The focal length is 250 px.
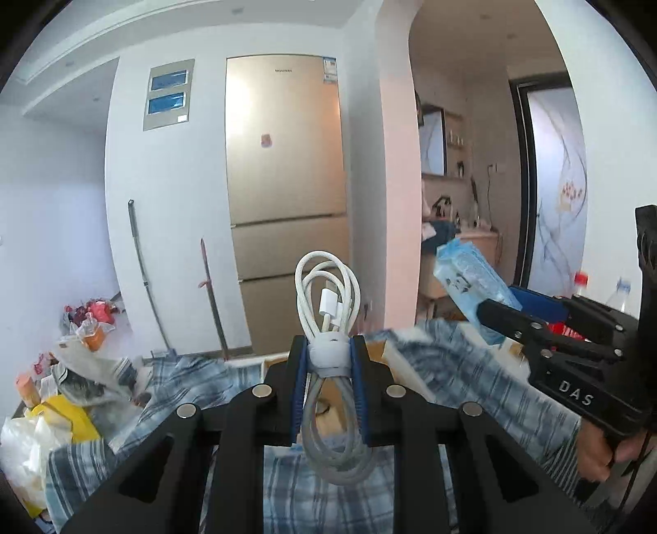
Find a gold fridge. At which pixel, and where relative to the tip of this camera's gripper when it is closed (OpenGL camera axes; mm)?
[288,206], offset (-173, 341, -918)

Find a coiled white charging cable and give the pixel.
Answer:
(327, 304)

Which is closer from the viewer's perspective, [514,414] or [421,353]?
[514,414]

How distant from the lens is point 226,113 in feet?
2.764

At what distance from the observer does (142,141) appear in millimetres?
1102

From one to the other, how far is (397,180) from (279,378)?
134.1cm

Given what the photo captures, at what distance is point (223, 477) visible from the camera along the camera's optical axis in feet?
0.141

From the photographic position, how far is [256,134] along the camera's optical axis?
35.96 inches

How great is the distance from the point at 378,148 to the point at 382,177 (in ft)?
0.541

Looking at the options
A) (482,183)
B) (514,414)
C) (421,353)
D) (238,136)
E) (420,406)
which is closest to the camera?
(420,406)

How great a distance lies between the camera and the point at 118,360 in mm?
384

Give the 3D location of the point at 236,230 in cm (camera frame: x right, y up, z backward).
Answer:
(-39.1, 19.8, -101.2)

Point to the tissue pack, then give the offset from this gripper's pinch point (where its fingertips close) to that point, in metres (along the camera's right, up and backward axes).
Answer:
(468, 284), offset (0.096, 0.030, -0.022)

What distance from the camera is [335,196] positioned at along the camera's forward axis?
3.608ft

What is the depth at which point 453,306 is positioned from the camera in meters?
2.205

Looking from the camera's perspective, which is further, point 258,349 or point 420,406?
point 258,349

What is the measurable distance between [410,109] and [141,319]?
7.217 feet

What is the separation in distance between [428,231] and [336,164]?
70.1 cm

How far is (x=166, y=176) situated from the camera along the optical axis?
4.054 feet

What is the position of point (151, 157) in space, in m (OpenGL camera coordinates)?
(-1.110, 0.747, -1.162)
